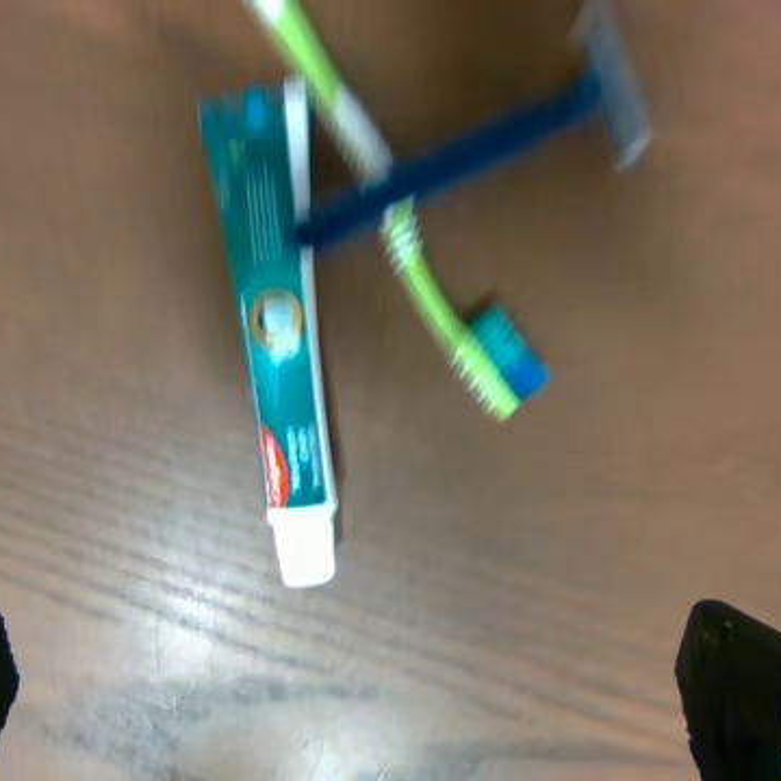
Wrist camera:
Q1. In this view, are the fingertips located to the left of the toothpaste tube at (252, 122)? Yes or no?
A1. no

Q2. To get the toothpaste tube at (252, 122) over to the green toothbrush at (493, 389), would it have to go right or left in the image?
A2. right

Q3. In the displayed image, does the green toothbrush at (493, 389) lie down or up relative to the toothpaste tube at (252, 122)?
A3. down

